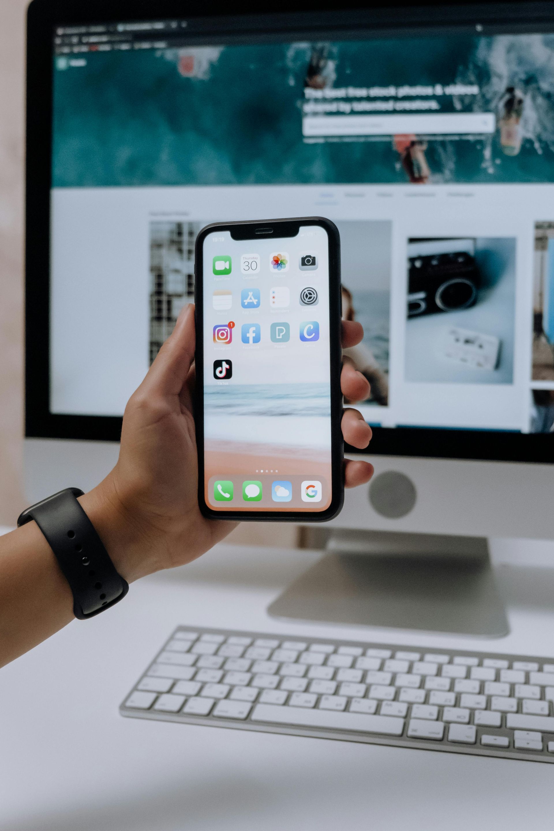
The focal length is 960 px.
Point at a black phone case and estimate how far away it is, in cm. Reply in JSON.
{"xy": [334, 363], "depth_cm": 52.4}
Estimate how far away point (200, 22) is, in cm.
68.8
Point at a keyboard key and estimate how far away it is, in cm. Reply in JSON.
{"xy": [327, 719], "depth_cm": 49.3}
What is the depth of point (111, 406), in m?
0.721
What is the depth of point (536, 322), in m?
0.642
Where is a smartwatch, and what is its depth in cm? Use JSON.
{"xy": [77, 552], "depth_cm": 50.4}
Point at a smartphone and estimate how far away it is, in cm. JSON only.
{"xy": [270, 369], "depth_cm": 53.8}
